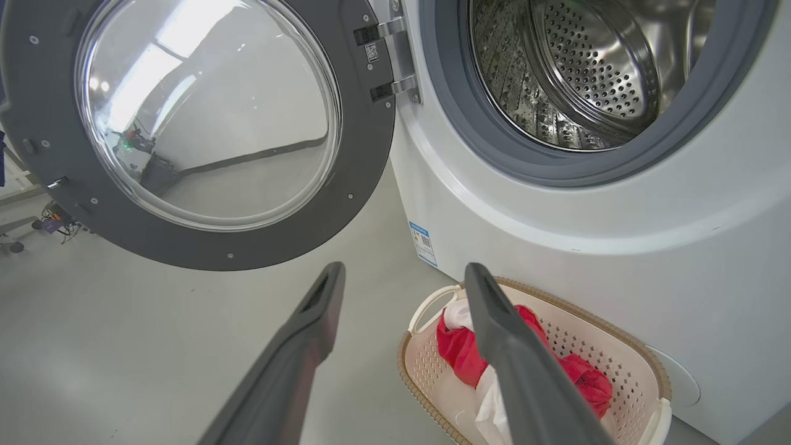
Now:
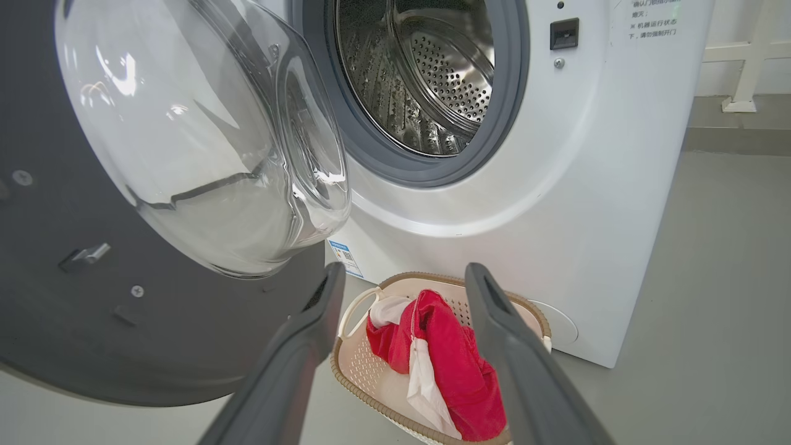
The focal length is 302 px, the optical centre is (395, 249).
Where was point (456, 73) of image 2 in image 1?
[594, 50]
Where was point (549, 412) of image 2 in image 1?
on the gripper
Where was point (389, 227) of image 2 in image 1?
[484, 222]
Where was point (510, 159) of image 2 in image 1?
[682, 172]
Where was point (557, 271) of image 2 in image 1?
[701, 324]
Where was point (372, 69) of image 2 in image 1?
[494, 36]
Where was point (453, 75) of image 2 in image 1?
[590, 52]
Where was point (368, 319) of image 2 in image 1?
[442, 317]
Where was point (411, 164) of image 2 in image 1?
[526, 152]
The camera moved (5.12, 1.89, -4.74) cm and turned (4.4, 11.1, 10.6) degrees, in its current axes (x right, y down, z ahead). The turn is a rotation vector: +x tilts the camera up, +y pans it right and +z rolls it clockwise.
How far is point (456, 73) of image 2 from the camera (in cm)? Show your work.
Same point in image 1: (594, 50)
Lens distortion: too large to triangulate
Depth by eye ≈ 68.0 cm
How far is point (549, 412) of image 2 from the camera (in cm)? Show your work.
Same point in image 1: it moves with the camera, so can't triangulate
Depth by eye ≈ 6.0 cm
